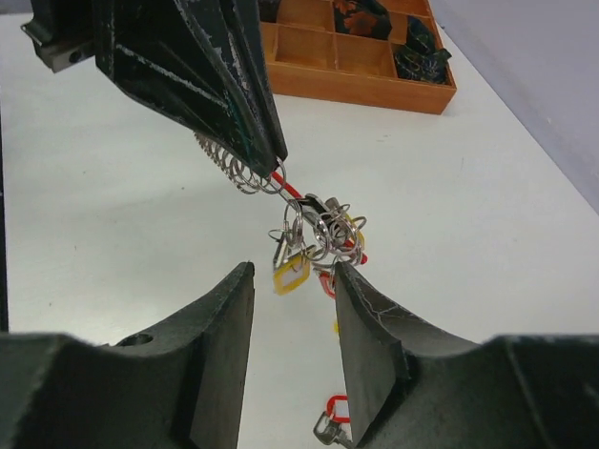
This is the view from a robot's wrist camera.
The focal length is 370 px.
Prompt: Let me know the depth of pixel [172, 289]. I need it in mm. Format: JSON
Response: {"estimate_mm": 361}

Prompt: camera distance: the red-tagged key at [336, 418] less than pixel [429, 241]? Format: JSON
Response: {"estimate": true}

Prompt: how far pixel [593, 132] from the red-tagged key at [336, 418]
I need it in mm. Format: JSON
Response: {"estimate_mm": 519}

Prompt: how far away is pixel [593, 132] from the camera in this shot
I need it in mm. Format: JSON
Response: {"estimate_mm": 514}

